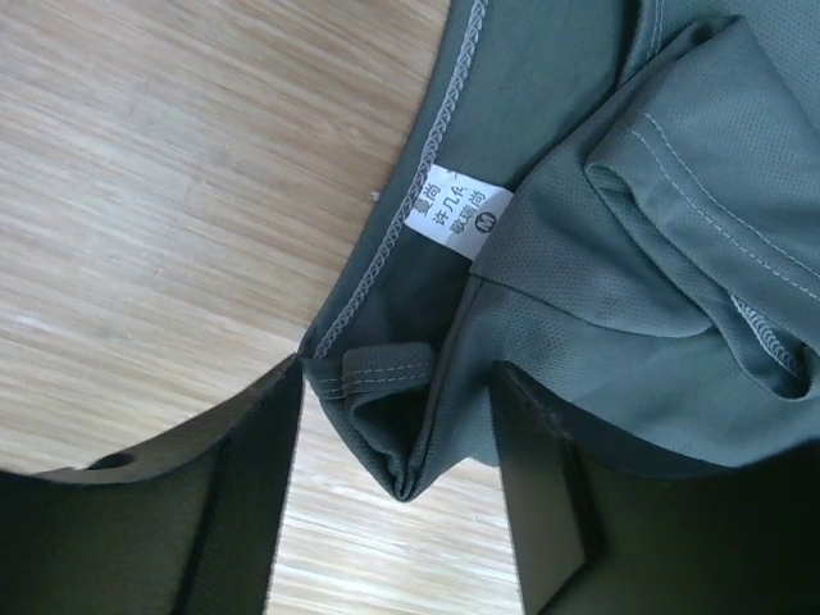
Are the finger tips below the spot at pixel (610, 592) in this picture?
No.
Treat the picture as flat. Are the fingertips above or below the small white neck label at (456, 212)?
In the picture, the fingertips are below the small white neck label at (456, 212).
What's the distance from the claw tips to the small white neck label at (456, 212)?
Around 5.1 cm, I'd say.
